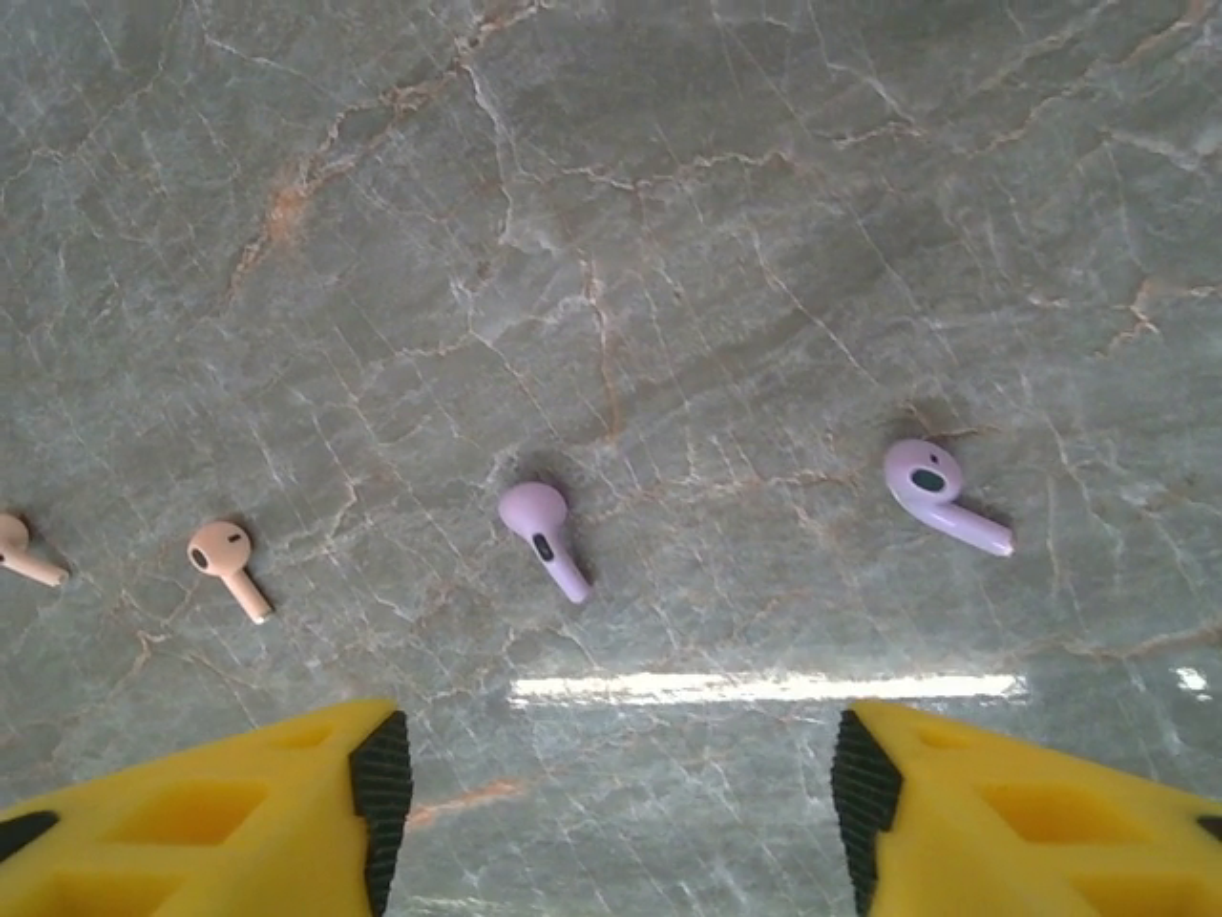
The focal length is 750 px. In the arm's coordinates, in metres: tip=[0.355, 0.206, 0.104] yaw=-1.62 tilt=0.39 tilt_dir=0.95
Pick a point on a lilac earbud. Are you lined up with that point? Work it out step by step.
Lilac earbud: pixel (923, 472)
Spot straight below the gripper: (744, 518)
Offset right in the picture ~ 0.036 m
Offset up in the picture ~ 0.019 m
Picture right, in the arm's axes = (cos(yaw), sin(yaw)) = (cos(-1.62), sin(-1.62)) = (-0.049, -0.999)
Picture up, in the arm's axes = (-sin(yaw), cos(yaw)) = (0.999, -0.049)
Move = offset right * picture right + offset up * picture up = 0.036 * (-0.049, -0.999) + 0.019 * (0.999, -0.049) = (0.017, -0.037) m
Goal = tip + move = (0.355, 0.206) + (0.017, -0.037) = (0.372, 0.169) m
Distance to move = sqrt(0.017**2 + (-0.037)**2) = 0.041 m
Lined up (within 0.02 m)? 0.041 >= 0.02, so no
